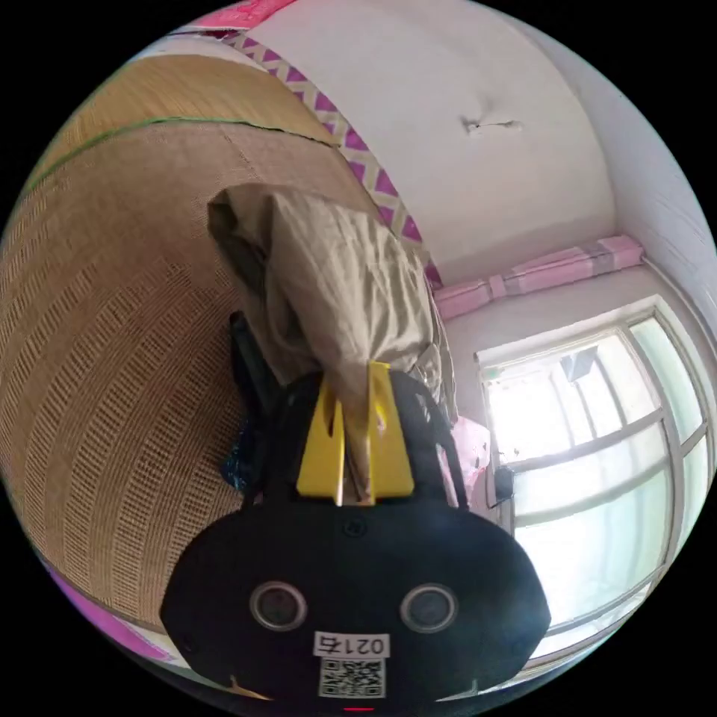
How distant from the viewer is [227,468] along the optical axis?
27.8 centimetres
